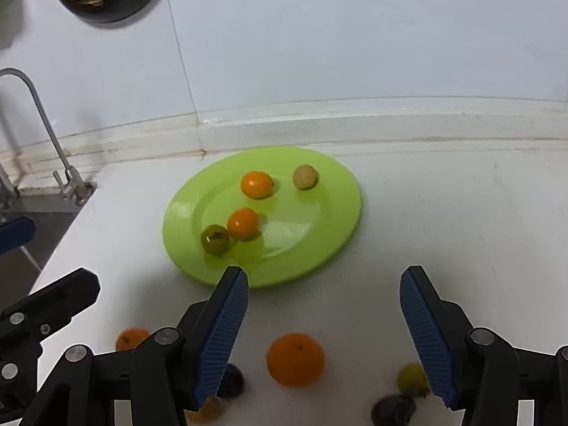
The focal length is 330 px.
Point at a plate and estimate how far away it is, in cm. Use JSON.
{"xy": [306, 227], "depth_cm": 33.2}
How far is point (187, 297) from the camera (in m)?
0.28
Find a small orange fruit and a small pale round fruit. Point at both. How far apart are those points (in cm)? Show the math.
Small orange fruit: pixel (255, 184), depth ≈ 36.2 cm
Small pale round fruit: pixel (306, 177), depth ≈ 36.9 cm
Gap across the image ≈ 5.7 cm
Depth gap = 36.9 − 36.2 = 0.7 cm
Straight-line distance = √(gap across the image² + depth gap²) = √(5.7² + 0.7²) = 5.7 cm
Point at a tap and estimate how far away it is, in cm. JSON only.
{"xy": [74, 189], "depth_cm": 41.7}
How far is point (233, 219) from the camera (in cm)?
31.5
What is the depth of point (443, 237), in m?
0.31
